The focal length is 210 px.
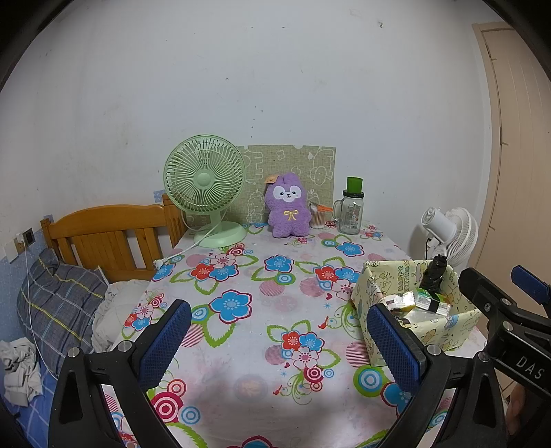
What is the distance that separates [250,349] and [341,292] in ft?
0.732

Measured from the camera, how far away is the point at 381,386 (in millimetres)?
221

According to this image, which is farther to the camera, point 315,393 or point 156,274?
point 156,274

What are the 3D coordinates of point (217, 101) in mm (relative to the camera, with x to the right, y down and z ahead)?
(-205, -475, 587)

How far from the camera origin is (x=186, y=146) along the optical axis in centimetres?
44.9

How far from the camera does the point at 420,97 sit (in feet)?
1.965

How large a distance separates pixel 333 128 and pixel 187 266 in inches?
25.83

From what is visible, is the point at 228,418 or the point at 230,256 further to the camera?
the point at 230,256

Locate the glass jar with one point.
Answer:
[351, 215]

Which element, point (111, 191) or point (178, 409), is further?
point (111, 191)

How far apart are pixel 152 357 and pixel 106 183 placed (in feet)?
2.993

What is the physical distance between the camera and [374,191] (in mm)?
778

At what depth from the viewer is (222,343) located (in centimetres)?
30.7

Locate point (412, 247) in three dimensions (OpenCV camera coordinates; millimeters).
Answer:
(677, 33, 914)

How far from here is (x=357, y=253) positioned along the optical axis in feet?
1.858

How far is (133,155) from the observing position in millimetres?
616

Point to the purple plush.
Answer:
(286,211)

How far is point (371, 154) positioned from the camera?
0.714m

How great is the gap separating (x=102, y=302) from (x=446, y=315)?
102.3cm
